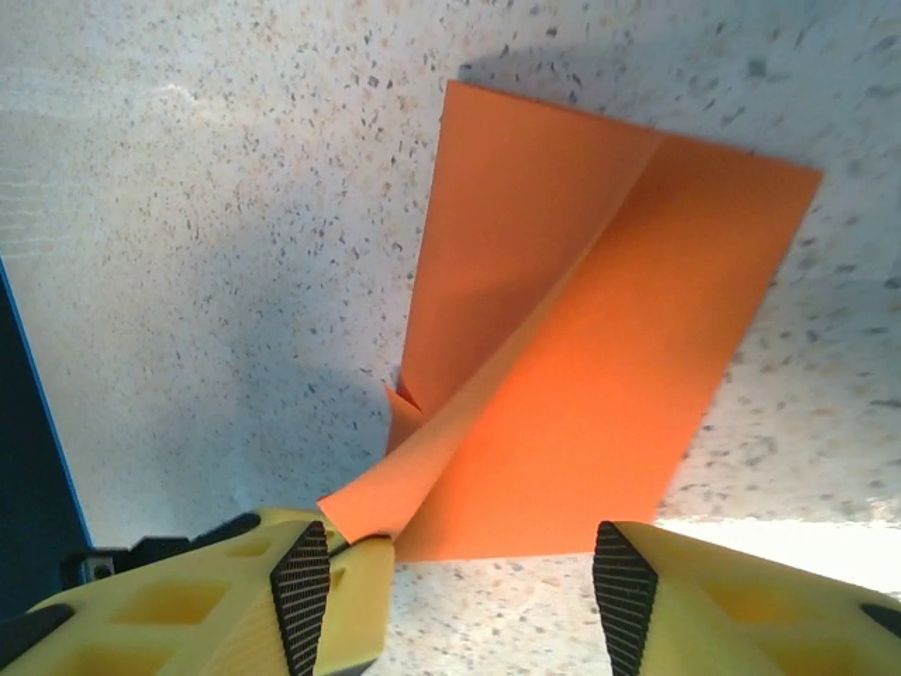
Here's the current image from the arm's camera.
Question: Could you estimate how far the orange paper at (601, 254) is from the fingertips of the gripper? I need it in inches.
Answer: 2.9

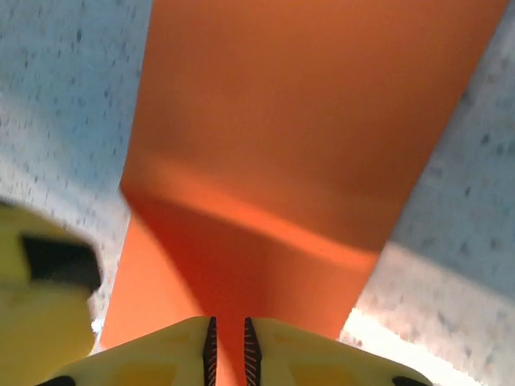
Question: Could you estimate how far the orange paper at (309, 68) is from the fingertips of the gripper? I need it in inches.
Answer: 3.2

